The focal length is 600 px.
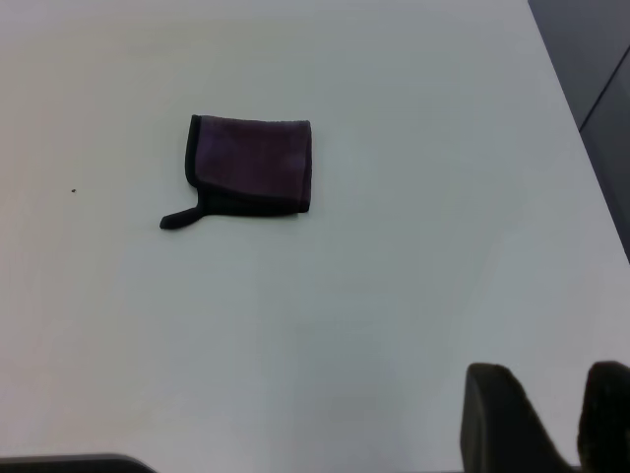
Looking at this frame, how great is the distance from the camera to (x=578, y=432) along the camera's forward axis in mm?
474

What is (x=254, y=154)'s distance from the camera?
1.916 feet

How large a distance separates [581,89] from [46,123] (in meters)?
0.870

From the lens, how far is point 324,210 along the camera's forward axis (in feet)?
1.869

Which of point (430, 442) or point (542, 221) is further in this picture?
point (542, 221)

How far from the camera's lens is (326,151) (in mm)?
609

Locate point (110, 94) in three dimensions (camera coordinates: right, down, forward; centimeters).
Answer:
(-20.8, -15.4, 63.1)

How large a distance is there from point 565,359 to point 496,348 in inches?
2.25

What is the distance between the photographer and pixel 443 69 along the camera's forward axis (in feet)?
2.239

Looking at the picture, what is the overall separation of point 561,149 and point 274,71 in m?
0.317

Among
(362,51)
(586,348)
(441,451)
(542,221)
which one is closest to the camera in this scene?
(441,451)

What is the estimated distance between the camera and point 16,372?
0.471m

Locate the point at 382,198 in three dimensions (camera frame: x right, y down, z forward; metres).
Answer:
(0.071, -0.042, 0.582)

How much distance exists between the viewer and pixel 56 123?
60.5cm

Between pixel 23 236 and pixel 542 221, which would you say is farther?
pixel 542 221

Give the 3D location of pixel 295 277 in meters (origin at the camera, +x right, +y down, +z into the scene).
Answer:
(-0.012, 0.032, 0.530)

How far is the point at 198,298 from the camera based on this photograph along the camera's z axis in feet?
1.686

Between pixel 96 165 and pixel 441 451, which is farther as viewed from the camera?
pixel 96 165

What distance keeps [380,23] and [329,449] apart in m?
0.498

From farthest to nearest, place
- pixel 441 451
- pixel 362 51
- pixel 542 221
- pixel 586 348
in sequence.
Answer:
1. pixel 362 51
2. pixel 542 221
3. pixel 586 348
4. pixel 441 451

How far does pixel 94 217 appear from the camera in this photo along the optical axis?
21.65 inches

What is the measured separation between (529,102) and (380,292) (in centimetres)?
29.7

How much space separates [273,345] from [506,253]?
23.3 cm
